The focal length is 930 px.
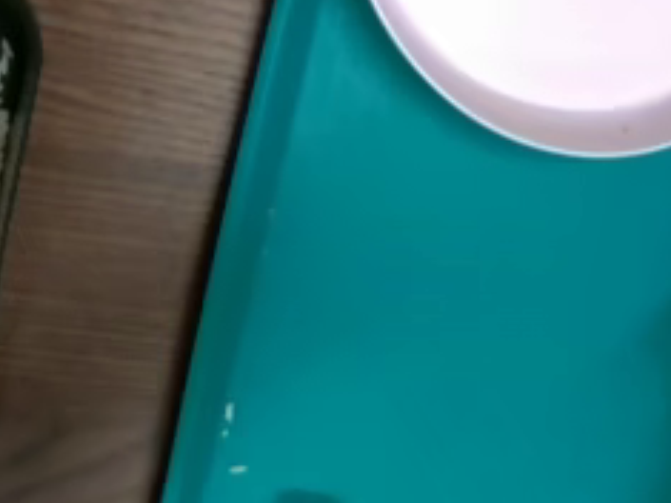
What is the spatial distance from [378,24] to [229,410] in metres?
0.14

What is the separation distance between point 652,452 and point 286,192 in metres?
0.18

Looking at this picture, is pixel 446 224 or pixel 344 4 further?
pixel 446 224

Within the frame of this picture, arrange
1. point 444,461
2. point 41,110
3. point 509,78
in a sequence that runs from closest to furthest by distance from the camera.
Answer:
1. point 41,110
2. point 509,78
3. point 444,461

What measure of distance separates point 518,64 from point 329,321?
111 mm

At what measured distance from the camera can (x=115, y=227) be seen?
30.6cm

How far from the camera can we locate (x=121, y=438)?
0.32 metres

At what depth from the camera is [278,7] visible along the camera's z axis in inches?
11.48

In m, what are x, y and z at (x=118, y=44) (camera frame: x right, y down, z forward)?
(-0.069, -0.066, 0.296)

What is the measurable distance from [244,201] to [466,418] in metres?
0.12

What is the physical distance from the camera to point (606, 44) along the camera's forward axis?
0.32 metres

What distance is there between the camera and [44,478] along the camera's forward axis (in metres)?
0.32

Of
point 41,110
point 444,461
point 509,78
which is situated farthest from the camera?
point 444,461

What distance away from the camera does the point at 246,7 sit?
0.993ft

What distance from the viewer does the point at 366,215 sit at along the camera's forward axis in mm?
321

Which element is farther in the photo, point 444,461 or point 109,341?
point 444,461

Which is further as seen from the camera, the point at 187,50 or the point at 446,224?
the point at 446,224

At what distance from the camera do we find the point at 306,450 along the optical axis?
0.33 metres

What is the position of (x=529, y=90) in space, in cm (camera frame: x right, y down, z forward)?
(6.9, -5.7, 32.1)

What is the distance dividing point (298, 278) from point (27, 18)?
0.12 m

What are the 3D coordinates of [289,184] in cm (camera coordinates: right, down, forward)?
(-1.5, -2.3, 31.3)

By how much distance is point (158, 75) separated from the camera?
301 millimetres

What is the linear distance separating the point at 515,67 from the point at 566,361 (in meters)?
0.11
